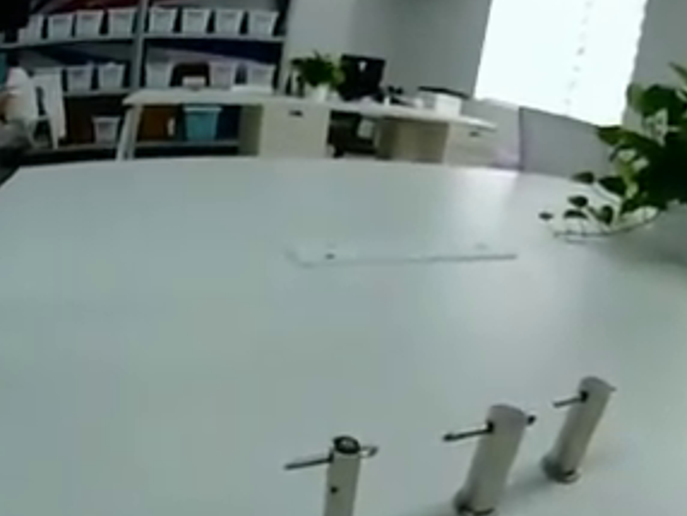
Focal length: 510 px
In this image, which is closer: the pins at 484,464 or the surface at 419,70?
The pins at 484,464 is closer.
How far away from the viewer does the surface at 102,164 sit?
I'd say 94.6 cm.
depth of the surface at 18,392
28.5 cm, roughly.
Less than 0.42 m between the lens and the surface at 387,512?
yes
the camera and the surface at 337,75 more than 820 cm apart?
no
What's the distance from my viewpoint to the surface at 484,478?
It's roughly 22.3 cm from the lens.
